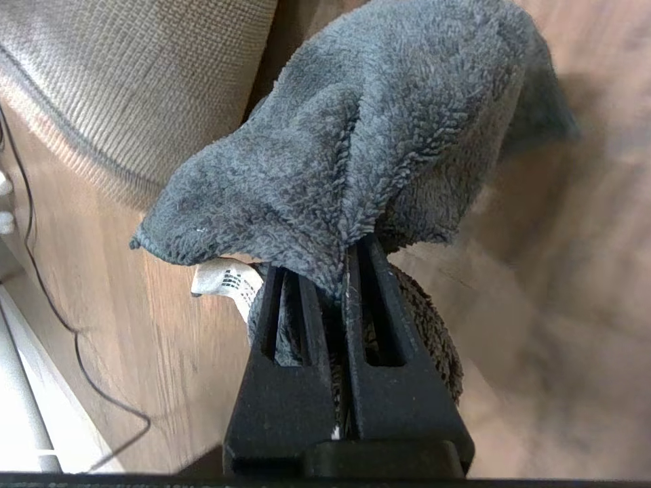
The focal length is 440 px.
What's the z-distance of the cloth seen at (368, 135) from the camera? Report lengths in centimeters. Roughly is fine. 11 centimeters
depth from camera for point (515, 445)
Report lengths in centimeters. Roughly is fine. 24 centimeters
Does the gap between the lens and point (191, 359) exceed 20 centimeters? Yes
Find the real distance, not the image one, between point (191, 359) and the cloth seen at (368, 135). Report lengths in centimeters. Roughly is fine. 48 centimeters
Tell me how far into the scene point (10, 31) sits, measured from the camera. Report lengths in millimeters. 207 millimeters
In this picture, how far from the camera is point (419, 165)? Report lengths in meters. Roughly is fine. 0.12 meters
